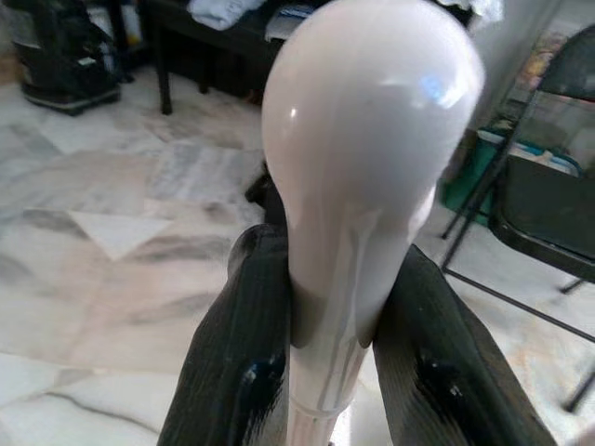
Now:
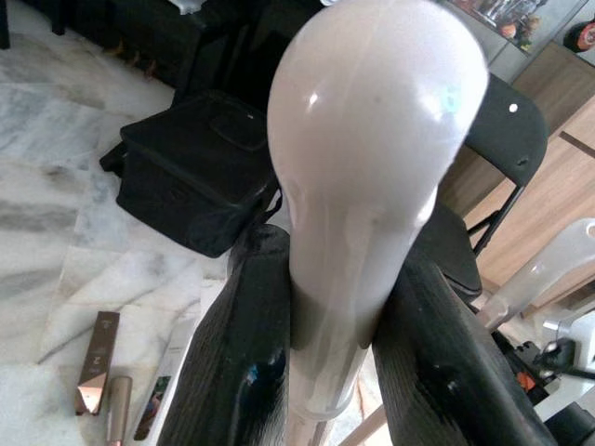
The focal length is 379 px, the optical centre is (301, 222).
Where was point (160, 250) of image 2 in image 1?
hidden
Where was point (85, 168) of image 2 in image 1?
[233, 202]
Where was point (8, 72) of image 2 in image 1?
[172, 132]
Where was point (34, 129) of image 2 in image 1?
[194, 174]
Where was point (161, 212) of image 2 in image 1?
hidden
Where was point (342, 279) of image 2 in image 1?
moved
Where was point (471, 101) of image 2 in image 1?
on the gripper
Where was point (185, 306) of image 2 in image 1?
hidden
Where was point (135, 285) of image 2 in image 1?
hidden
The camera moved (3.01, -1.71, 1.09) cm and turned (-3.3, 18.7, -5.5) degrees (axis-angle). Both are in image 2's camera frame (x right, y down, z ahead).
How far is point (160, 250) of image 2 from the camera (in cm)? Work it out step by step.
In image 1: hidden, so can't triangulate
Estimated depth ≈ 100.0 cm
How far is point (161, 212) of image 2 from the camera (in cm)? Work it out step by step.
In image 1: hidden, so can't triangulate
Estimated depth ≈ 98.6 cm
